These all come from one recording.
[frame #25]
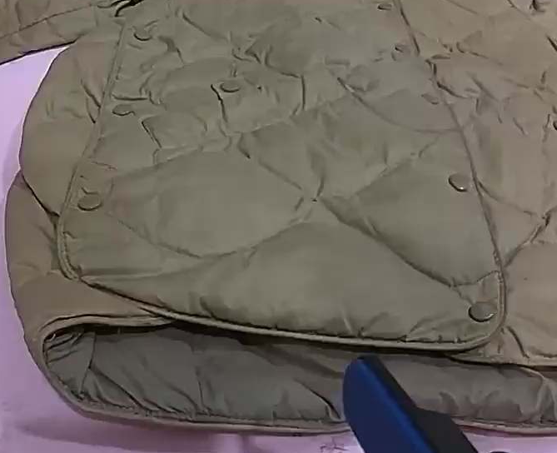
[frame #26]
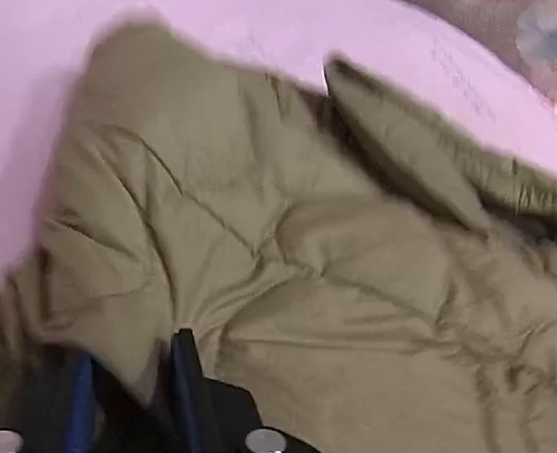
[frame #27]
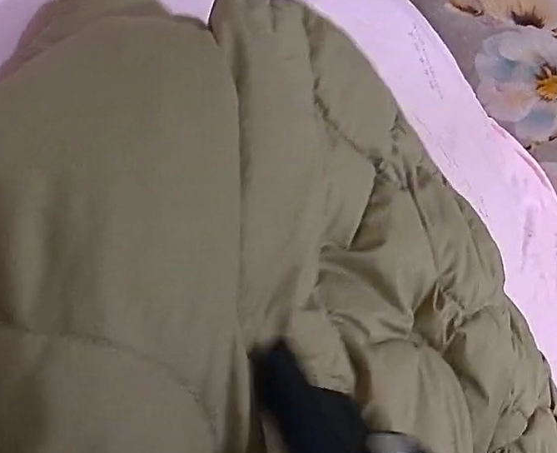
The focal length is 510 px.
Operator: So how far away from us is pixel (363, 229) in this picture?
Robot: About 196 mm.
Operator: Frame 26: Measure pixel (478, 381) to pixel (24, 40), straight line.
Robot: Roughly 299 mm in a straight line.
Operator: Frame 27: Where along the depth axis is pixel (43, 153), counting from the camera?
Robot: Looks like 85 mm.
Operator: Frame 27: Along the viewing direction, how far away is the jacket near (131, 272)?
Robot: Estimated at 89 mm.
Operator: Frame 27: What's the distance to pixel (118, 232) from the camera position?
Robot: I'd say 89 mm.
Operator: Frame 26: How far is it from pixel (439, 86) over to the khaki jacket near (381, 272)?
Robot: About 330 mm, straight-line.
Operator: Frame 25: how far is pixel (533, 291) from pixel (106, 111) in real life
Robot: It's about 290 mm.
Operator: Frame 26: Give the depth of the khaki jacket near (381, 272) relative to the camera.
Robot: Approximately 211 mm.
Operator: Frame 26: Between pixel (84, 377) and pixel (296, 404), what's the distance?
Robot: Just about 75 mm.
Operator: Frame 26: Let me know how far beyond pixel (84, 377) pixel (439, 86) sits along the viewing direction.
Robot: 387 mm behind.
